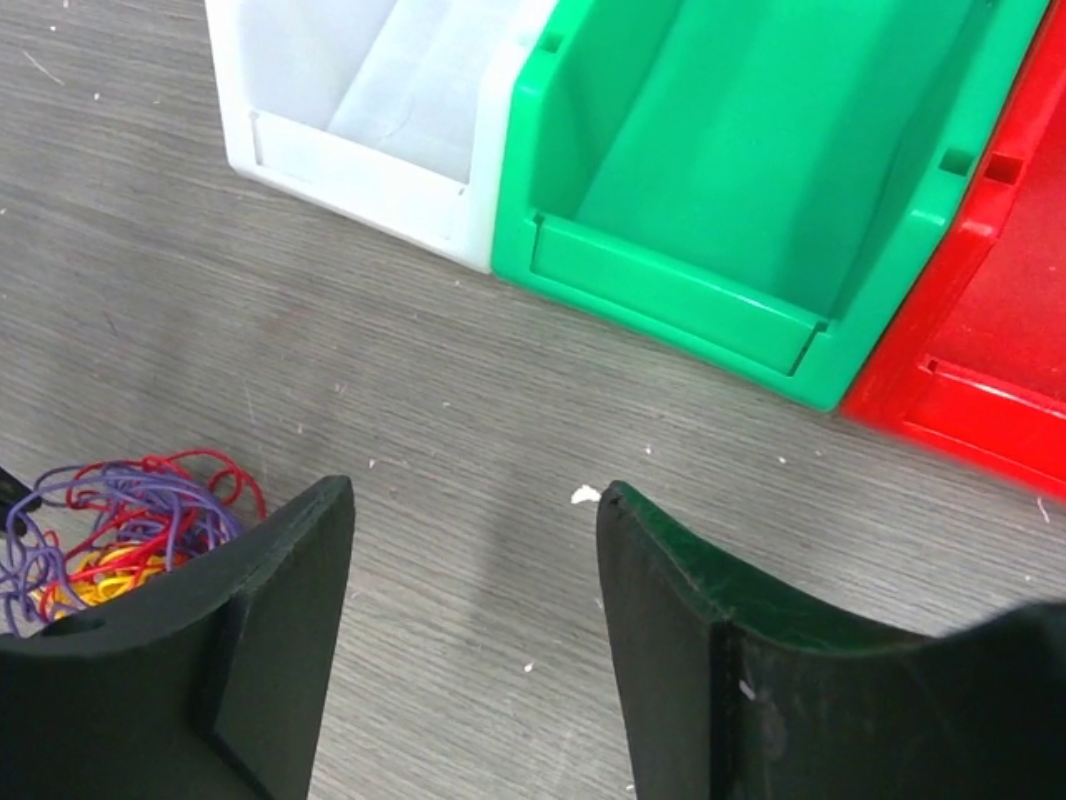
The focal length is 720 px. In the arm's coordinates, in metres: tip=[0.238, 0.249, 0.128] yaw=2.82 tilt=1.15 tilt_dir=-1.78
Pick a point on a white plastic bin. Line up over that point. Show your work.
White plastic bin: at (362, 82)
Spot straight below the gripper: (555, 539)
Error right in the picture ≈ -0.077 m
Error up in the picture ≈ 0.198 m
Picture right, in the arm's axes = (cos(yaw), sin(yaw)) = (cos(2.82), sin(2.82)) = (-0.949, 0.316)
Picture up, in the arm's axes = (-sin(yaw), cos(yaw)) = (-0.316, -0.949)
Move = error right × picture right + error up × picture up = -0.077 × (-0.949, 0.316) + 0.198 × (-0.316, -0.949) = (0.011, -0.212) m
Goal = tip + move = (0.238, 0.249) + (0.011, -0.212) = (0.249, 0.037) m
Distance to move = √(0.011² + (-0.212)²) = 0.212 m
Lined up before the move (within 0.02 m)? 0.212 ≥ 0.02, so no
